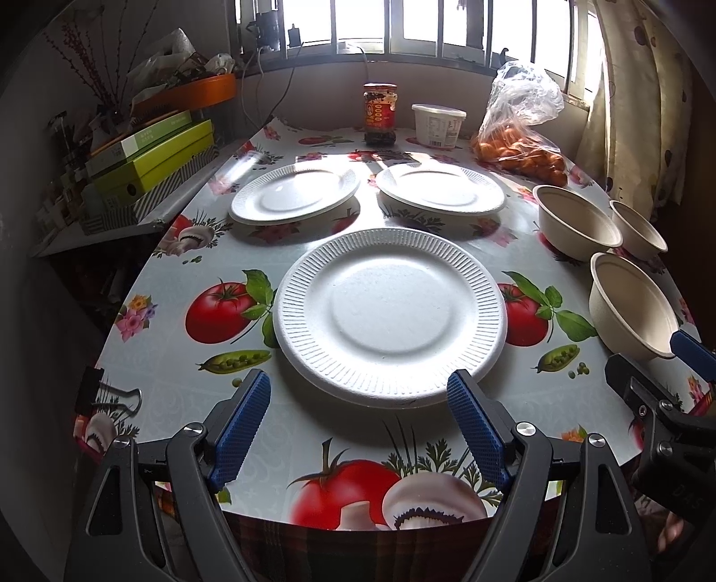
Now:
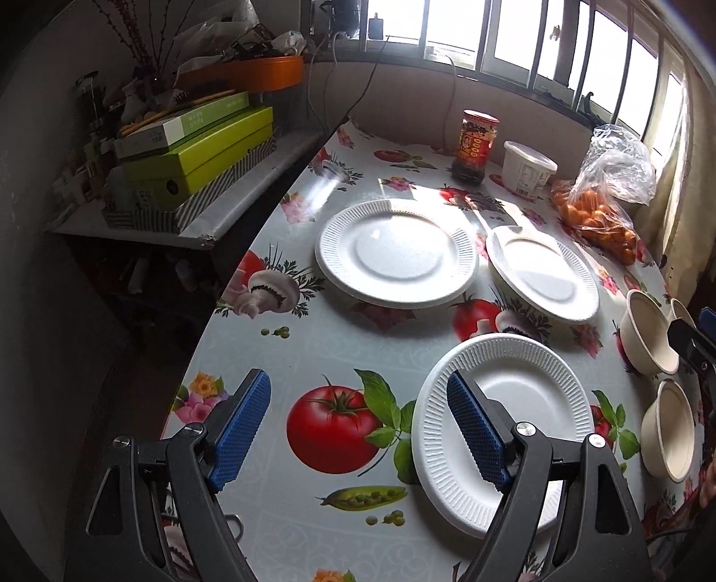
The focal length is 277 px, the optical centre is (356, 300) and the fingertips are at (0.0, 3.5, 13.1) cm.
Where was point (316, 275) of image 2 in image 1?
[228, 221]
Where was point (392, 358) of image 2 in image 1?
[273, 258]
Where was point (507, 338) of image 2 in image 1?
[380, 228]
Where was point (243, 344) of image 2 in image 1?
[168, 272]
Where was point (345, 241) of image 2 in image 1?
[253, 196]
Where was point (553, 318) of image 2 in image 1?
[443, 216]
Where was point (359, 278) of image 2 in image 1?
[258, 215]
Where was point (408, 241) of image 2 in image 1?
[305, 187]
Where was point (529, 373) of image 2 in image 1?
[414, 256]
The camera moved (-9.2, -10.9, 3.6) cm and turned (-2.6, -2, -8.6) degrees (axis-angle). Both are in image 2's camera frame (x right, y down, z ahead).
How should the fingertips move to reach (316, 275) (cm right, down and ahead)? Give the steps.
Same point in image 1: (228, 221)
Lens distortion: too large to triangulate
Depth by eye ≈ 27.2 cm
Right of the camera = (x - centre x) × depth / focal length = (316 - 356) × 27.2 / 277 = -3.9 cm
Down from the camera = (y - centre y) × depth / focal length = (275 - 300) × 27.2 / 277 = -2.5 cm
From the fingertips = (right, down, depth) - fingertips = (-3.9, -2.5, 27.2) - (0.0, 3.5, 13.1) = (-3.9, -6.0, 14.1) cm
Is that point where the fingertips would close? no
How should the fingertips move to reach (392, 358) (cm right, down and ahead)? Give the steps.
Same point in image 1: (273, 258)
Lens distortion: small
Corrected for the turn = (273, 258) rotated by (2.6, 2, 8.6) degrees = (291, 234)
Disparity in y = 234 - 358 = -124 px
Pixels from centre = 234 - 300 = -66 px
Depth = (focal length × move down - pixels from centre × move ahead) / disparity = (277 × (-10.9) - (-66) × 3.6) / (-124) = (-3019.3 - (-237.6)) / (-124) = -2781.7 / (-124) = 22.4 cm
Right of the camera = (x - centre x) × depth / focal length = (392 - 356) × 22.4 / 277 = 2.9 cm
Down from the camera = (y - centre y) × depth / focal length = (358 - 300) × 22.4 / 277 = 4.7 cm
From the fingertips = (right, down, depth) - fingertips = (2.9, 4.7, 22.4) - (0.0, 3.5, 13.1) = (2.9, 1.2, 9.3) cm
Is that point where the fingertips would close? no
